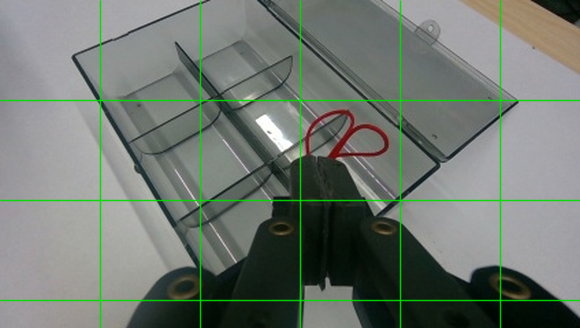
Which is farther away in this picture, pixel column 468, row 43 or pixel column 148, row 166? pixel column 468, row 43
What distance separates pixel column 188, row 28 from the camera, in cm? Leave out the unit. 21.1
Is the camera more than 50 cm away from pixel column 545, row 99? No.
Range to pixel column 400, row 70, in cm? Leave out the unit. 23.7
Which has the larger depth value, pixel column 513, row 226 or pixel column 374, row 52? pixel column 374, row 52
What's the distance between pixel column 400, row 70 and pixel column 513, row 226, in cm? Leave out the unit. 13.5
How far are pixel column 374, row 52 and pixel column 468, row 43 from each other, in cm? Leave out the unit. 8.7
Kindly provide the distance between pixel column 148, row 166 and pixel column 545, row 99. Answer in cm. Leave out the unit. 29.8
